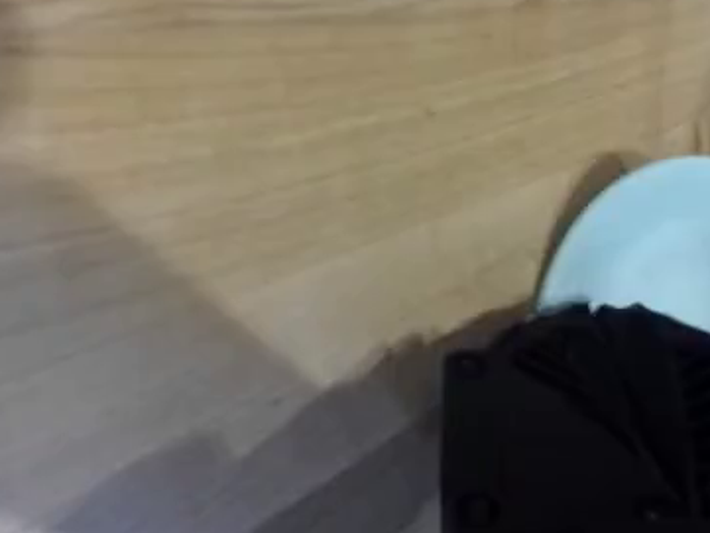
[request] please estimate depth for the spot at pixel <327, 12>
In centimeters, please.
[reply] 13.9 cm
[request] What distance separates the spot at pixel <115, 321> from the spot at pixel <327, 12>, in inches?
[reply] 2.7 in
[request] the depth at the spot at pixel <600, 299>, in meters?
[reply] 0.193 m
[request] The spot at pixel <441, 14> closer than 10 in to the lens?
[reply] yes
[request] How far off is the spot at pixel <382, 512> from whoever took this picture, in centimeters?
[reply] 16.5 cm
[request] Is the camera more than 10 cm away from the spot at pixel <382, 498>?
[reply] yes
